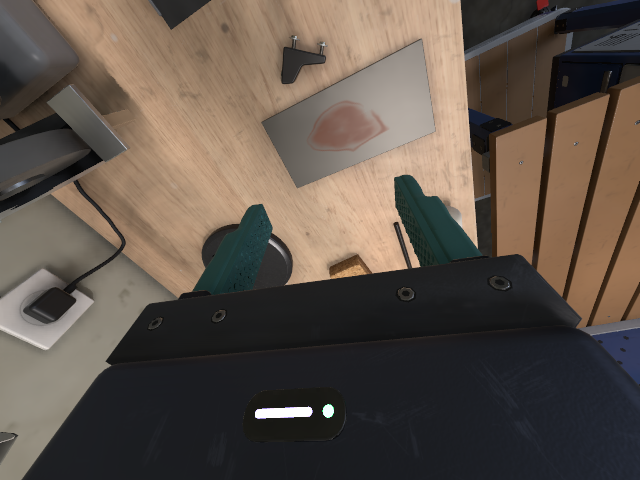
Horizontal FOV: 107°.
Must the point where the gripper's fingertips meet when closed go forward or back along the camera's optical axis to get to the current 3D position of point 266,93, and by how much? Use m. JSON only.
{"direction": "forward", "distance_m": 0.140}

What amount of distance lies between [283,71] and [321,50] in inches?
1.80

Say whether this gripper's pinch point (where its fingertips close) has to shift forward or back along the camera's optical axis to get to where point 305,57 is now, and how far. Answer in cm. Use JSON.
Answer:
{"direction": "forward", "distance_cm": 10.4}

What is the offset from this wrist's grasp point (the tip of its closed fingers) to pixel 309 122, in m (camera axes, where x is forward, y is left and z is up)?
(0.153, 0.019, 0.127)

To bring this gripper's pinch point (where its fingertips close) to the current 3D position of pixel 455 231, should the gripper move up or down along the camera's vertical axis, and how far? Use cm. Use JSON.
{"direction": "down", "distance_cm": 1.9}

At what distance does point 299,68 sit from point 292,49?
0.017 metres

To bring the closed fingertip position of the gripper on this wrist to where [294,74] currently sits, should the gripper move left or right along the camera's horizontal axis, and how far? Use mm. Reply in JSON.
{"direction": "left", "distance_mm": 33}

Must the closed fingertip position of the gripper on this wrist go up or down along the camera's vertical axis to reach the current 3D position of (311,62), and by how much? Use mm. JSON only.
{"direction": "up", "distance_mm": 168}

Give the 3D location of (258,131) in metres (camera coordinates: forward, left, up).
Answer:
(0.318, 0.082, 0.144)

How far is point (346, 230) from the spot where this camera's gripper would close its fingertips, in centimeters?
26.3

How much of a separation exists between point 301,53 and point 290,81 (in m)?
0.028

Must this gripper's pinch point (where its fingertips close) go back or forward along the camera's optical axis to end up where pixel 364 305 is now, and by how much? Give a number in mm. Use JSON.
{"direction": "back", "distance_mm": 92}

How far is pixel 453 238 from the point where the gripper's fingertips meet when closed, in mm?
80

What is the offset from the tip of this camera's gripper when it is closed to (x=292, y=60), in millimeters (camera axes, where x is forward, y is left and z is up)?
(106, 35, 170)

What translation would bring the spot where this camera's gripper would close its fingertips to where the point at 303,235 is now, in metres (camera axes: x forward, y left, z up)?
(0.270, 0.034, -0.014)

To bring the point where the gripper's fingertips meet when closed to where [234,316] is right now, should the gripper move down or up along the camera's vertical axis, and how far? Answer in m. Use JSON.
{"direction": "down", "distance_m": 0.043}

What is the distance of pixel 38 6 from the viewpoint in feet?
0.822

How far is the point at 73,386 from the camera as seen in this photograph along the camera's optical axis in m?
0.348

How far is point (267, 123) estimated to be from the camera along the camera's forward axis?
0.306 m

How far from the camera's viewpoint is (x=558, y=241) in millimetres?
457
